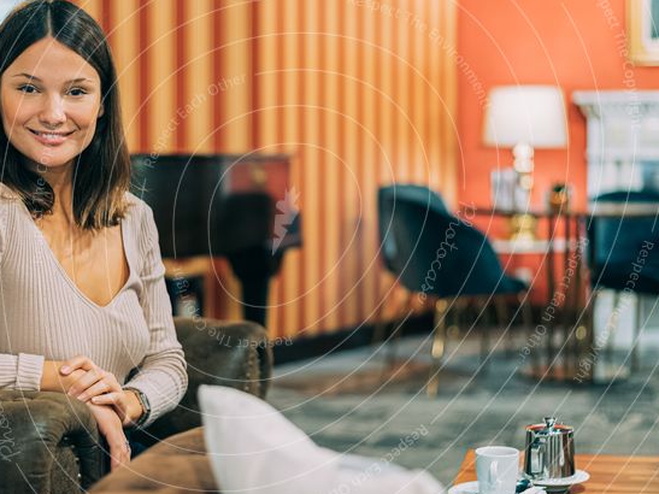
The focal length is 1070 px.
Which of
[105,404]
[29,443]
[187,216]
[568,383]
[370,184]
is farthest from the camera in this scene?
[370,184]

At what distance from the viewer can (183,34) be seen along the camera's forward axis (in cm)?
384

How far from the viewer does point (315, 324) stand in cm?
444

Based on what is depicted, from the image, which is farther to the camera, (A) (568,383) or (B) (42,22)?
(A) (568,383)

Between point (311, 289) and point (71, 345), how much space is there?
10.3ft

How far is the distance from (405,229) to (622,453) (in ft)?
4.38

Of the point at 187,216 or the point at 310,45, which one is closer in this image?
the point at 187,216

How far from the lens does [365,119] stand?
4.71 meters

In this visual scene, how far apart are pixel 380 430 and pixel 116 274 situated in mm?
1715

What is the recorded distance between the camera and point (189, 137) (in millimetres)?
3887

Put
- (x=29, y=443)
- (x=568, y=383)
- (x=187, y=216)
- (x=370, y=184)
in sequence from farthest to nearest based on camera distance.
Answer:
(x=370, y=184) > (x=568, y=383) > (x=187, y=216) > (x=29, y=443)

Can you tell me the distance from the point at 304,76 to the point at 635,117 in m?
1.87

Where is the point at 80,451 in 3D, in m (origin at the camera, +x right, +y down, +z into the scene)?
(-0.29, 0.24, 1.24)

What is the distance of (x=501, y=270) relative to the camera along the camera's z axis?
3.80 meters

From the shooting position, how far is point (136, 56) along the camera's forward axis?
3.62 m

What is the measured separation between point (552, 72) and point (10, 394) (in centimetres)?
447

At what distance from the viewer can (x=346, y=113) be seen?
15.1 feet

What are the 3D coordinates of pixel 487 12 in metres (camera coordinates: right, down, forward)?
(0.76, -1.12, 5.17)

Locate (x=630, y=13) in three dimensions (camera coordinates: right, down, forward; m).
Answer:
(1.47, -1.14, 5.31)

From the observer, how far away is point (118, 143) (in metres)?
1.49

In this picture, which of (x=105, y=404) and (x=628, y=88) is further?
(x=628, y=88)

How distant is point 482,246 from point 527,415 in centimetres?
72

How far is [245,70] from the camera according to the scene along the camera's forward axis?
163 inches
